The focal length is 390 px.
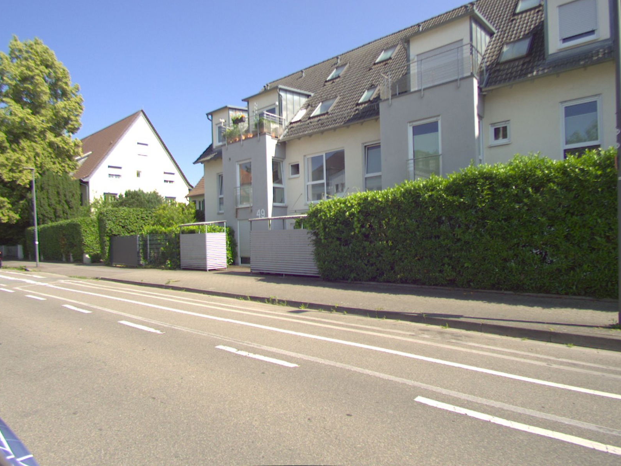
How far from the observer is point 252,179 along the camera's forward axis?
1915 cm

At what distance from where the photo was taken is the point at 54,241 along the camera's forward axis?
26.7 m

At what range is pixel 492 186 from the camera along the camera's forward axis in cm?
865

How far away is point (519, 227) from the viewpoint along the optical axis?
827 cm

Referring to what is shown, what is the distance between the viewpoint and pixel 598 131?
11814 millimetres

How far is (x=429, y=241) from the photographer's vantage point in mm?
9646

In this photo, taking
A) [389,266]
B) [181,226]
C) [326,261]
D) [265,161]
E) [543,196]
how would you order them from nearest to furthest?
[543,196] < [389,266] < [326,261] < [265,161] < [181,226]

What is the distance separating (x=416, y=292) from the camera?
9.77 m

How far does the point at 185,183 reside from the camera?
152 feet

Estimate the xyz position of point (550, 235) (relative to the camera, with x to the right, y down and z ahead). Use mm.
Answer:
(4862, 53, 7999)

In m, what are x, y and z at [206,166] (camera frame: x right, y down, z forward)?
(-6.56, -4.10, 24.14)

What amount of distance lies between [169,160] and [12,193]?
16045 mm

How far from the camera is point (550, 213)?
7.97 metres

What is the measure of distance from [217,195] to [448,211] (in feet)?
55.7

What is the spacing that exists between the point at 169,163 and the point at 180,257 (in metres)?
31.1

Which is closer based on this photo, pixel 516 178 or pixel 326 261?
pixel 516 178

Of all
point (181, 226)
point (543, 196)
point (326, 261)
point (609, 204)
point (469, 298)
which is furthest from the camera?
point (181, 226)

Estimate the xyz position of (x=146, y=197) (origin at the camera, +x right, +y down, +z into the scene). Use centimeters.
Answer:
(-1832, -390, 4259)

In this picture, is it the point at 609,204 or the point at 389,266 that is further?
the point at 389,266

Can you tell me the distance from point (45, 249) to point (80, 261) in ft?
21.4

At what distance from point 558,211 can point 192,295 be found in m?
9.73

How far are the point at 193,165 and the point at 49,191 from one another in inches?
591

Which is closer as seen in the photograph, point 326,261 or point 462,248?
point 462,248
